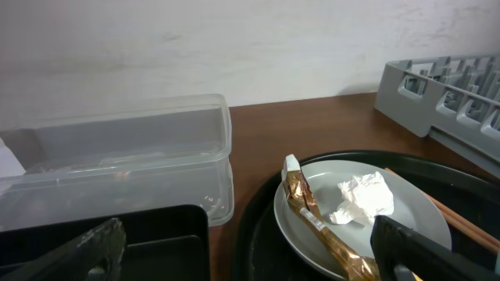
To move the plate @ (417,214) to the centre of the picture, should it be slid right or left? Return JSON. Answer: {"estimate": "left"}
Assuming grippers parked at each side edge of the image and the closer one picks things up, will the right gripper pick up the plate @ (417,214)? Return JSON. Answer: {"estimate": "yes"}
